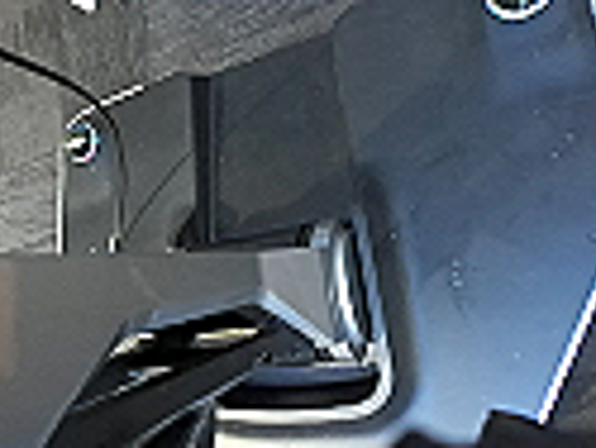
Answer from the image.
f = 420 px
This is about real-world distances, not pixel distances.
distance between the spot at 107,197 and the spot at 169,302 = 0.428 m
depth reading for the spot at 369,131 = 0.427 m
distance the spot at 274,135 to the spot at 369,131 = 0.128 m
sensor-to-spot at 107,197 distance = 0.540 m
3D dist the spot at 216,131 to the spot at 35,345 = 0.455 m
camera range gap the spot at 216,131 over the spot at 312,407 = 0.156 m
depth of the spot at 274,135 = 0.505 m
